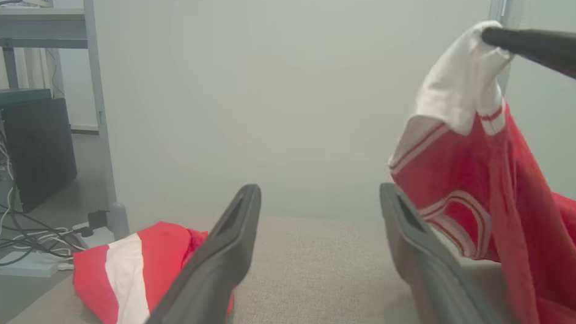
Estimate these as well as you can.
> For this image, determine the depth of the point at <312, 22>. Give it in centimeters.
Roughly 70.6 centimeters.
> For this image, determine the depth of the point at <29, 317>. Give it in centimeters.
Roughly 33.2 centimeters.
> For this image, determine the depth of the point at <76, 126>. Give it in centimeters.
Roughly 278.9 centimeters.
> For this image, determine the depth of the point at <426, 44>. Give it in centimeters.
Roughly 67.4 centimeters.
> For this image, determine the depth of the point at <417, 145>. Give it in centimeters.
Roughly 22.7 centimeters.
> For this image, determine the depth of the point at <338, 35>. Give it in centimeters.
Roughly 70.3 centimeters.
